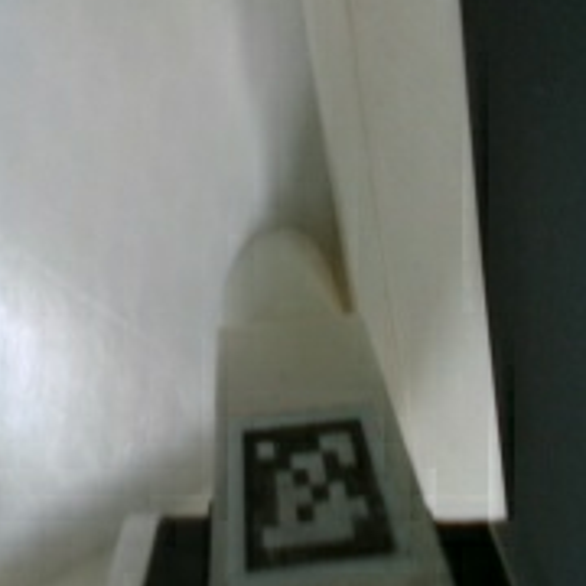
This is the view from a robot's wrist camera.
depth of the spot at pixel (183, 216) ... 12.6cm
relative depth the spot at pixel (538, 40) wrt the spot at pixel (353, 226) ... 2.4cm
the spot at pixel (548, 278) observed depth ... 14.6cm
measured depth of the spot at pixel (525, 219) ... 14.1cm
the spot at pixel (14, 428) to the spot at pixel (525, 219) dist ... 14.0cm
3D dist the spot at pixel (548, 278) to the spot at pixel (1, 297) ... 14.5cm
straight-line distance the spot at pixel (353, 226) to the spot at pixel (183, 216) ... 4.4cm
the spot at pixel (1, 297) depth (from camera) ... 12.6cm
